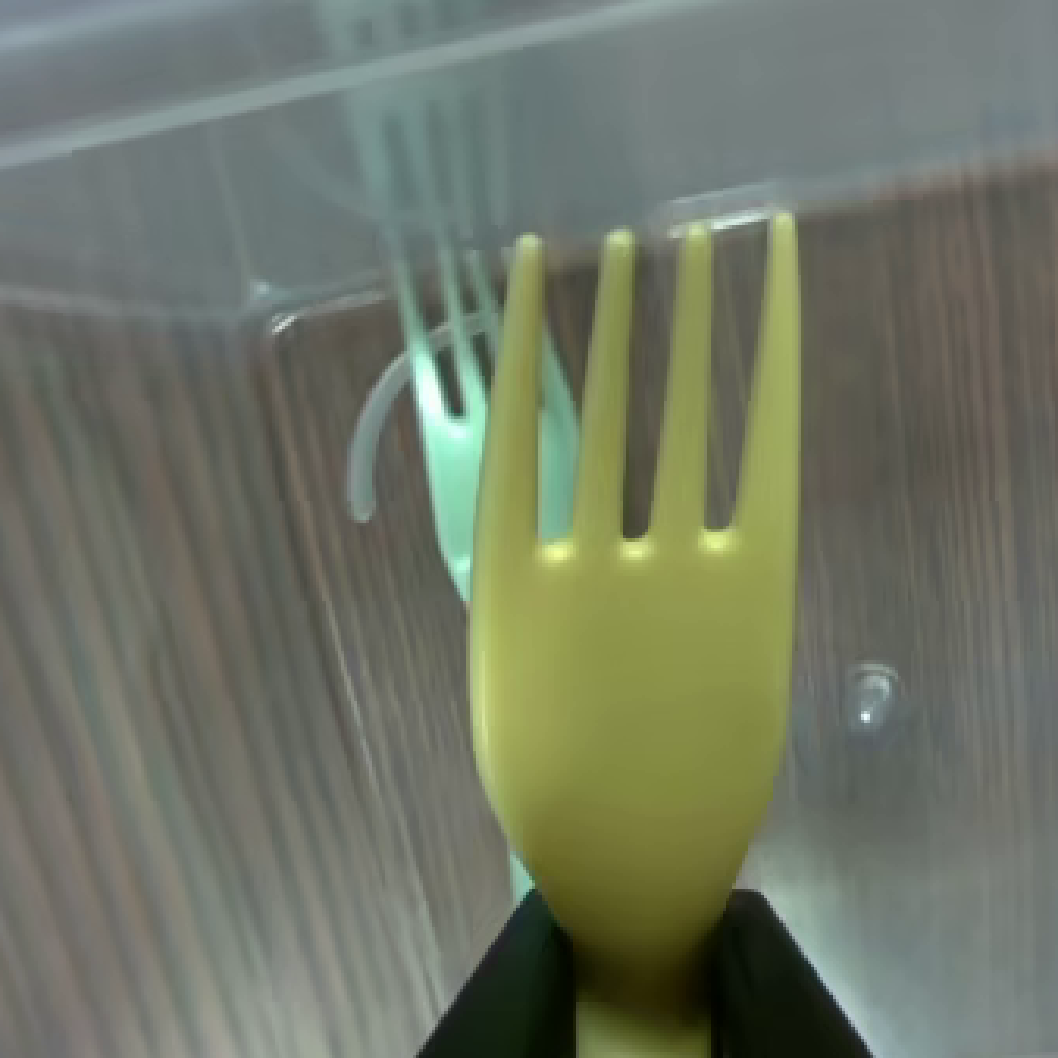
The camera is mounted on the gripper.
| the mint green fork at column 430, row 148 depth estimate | 15 cm |
